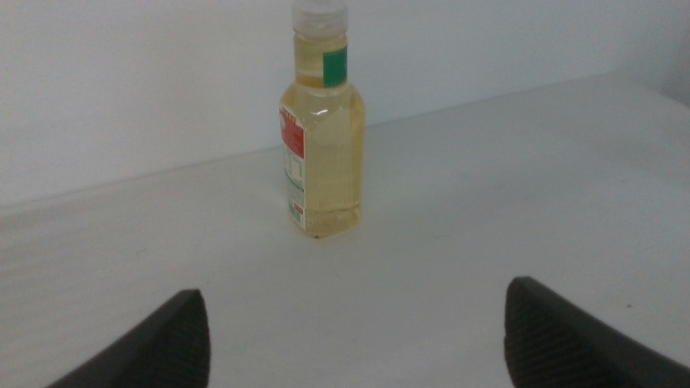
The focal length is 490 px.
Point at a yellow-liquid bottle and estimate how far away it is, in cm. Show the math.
Location: (321, 128)
Endpoints: (279, 119), (364, 119)
Size in pixels = 364 - 279 = 85 px
Actual size ~ 7.0 cm
Distance = focal length * actual size / size in pixels = 490 * 7.0 / 85 = 40.4 cm
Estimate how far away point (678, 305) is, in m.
0.410
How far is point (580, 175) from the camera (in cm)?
56.6
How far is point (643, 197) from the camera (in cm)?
53.5
